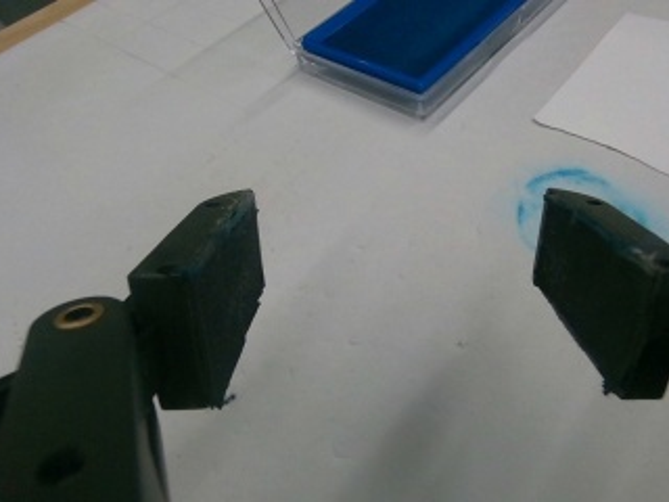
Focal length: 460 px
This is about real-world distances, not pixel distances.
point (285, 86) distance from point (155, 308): 21 centimetres
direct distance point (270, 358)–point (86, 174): 15 centimetres
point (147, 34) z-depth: 32 centimetres
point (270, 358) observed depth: 16 centimetres
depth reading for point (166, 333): 7 centimetres
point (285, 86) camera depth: 25 centimetres
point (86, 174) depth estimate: 24 centimetres
